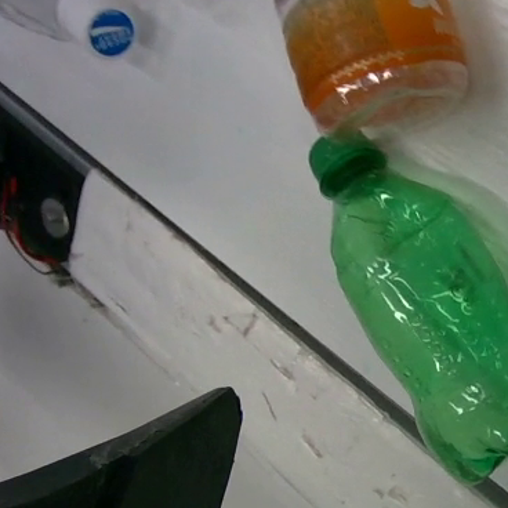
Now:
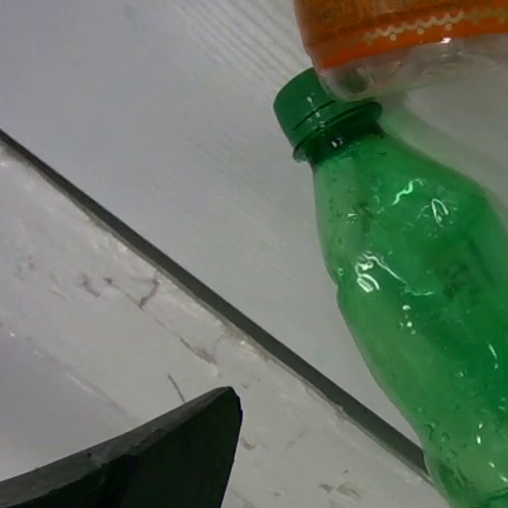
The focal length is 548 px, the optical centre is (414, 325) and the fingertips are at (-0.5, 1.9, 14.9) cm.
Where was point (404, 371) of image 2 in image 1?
[396, 342]
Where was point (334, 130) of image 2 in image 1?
[344, 168]
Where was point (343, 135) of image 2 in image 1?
[350, 172]
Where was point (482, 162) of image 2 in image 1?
[459, 183]
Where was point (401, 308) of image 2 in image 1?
[388, 289]
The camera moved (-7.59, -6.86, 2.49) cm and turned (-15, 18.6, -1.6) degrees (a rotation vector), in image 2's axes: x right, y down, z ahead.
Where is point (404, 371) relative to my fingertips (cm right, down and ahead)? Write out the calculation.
Same point in image 1: (396, 342)
Lens distortion: small
Corrected for the turn = (396, 342) rotated by (15, -18.6, 1.6) degrees = (207, 188)
Parallax in x = 207 - 404 = -197 px
Pixels from centre = 207 - 414 = -207 px
Depth = (focal length * move right - pixels from centre * move ahead) / parallax = (548 * (-7.59) - (-207) * 2.49) / (-197) = (-4159.32 - (-515.43)) / (-197) = -3643.89 / (-197) = 18.5 cm
Right of the camera = (x - centre x) * depth / focal length = (404 - 414) * 18.5 / 548 = -0.3 cm
Down from the camera = (y - centre y) * depth / focal length = (371 - 325) * 18.5 / 548 = 1.6 cm
Offset = (right, down, depth) - fingertips = (-0.3, 1.6, 18.5) - (-0.5, 1.9, 14.9) = (0.2, -0.3, 3.6) cm
Would the fingertips close on that exact spot? no
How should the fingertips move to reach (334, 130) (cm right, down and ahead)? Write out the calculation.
Same point in image 1: (344, 168)
Lens distortion: small
Corrected for the turn = (344, 168) rotated by (15, -18.6, 1.6) degrees = (132, -40)
Parallax in x = 132 - 334 = -202 px
Pixels from centre = 132 - 414 = -282 px
Depth = (focal length * move right - pixels from centre * move ahead) / parallax = (548 * (-7.59) - (-282) * 2.49) / (-202) = (-4159.32 - (-702.18)) / (-202) = -3457.14 / (-202) = 17.1 cm
Right of the camera = (x - centre x) * depth / focal length = (334 - 414) * 17.1 / 548 = -2.5 cm
Down from the camera = (y - centre y) * depth / focal length = (130 - 325) * 17.1 / 548 = -6.1 cm
Offset = (right, down, depth) - fingertips = (-2.5, -6.1, 17.1) - (-0.5, 1.9, 14.9) = (-2.0, -8.0, 2.2) cm
Would the fingertips close on that exact spot? no
